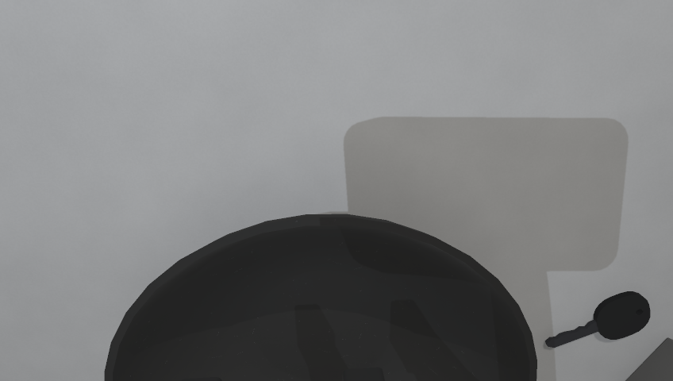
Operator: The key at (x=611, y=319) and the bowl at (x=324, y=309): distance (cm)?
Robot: approximately 15.3 centimeters
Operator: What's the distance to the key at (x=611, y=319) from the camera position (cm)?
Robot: approximately 21.5 centimeters
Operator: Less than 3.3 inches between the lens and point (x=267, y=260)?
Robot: no
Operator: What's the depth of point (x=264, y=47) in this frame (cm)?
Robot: approximately 15.8 centimeters
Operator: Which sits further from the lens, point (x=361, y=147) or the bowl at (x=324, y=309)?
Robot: the bowl at (x=324, y=309)
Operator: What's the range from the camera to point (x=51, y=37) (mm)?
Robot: approximately 153 millimeters
